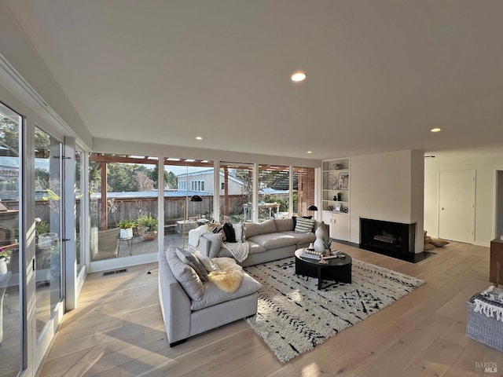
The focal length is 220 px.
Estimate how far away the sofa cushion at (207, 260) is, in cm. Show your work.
Edge pixels: (193, 249), (215, 271)
Actual span ≈ 41.5 cm
Apparent span = sqrt((215 - 193)^2 + (271 - 249)^2) = 31 px
Depth = focal length * actual span / apparent span = 220 * 41.5 / 31 = 294.5 cm
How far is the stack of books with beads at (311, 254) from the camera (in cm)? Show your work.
Edge pixels: (300, 254), (321, 257)
Actual span ≈ 34.3 cm
Apparent span = sqrt((321 - 300)^2 + (257 - 254)^2) = 21 px
Depth = focal length * actual span / apparent span = 220 * 34.3 / 21 = 359.3 cm
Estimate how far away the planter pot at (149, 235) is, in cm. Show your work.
Edge pixels: (141, 236), (157, 235)
Actual span ≈ 34.0 cm
Apparent span = sqrt((157 - 141)^2 + (236 - 235)^2) = 16 px
Depth = focal length * actual span / apparent span = 220 * 34.0 / 16 = 467.5 cm
